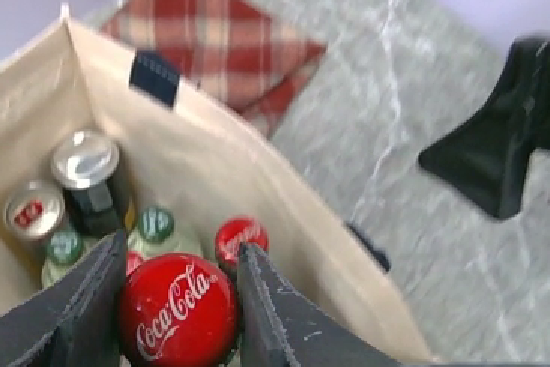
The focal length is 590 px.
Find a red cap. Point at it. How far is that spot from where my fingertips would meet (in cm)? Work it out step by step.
Where the fingertips would meet: at (184, 252), depth ≈ 14.9 cm
Red cap: at (178, 313), depth ≈ 9.6 cm
Forward = object depth - fingertip depth = 9.6 - 14.9 = -5.3 cm
Right of the fingertips ≈ 0.1 cm
Down from the fingertips ≈ 0.4 cm
Straight-line distance = sqrt(forward^2 + right^2 + down^2) = sqrt((-5.3)^2 + 0.1^2 + 0.4^2) = 5.3 cm
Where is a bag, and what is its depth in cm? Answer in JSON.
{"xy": [196, 157], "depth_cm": 43.5}
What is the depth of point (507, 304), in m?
0.57
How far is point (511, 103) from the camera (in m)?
0.31
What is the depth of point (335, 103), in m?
0.69
